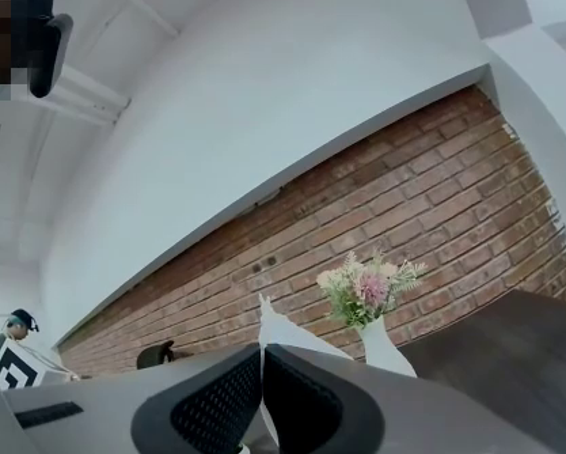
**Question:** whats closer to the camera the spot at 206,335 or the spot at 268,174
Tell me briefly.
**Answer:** Pretty sure it's the spot at 268,174.

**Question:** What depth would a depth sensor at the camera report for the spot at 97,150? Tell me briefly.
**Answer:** Around 1.375 m.

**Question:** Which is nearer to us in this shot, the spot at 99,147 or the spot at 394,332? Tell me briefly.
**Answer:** It's the spot at 394,332.

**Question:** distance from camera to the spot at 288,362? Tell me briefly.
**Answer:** The camera is 0.084 m from the spot at 288,362.

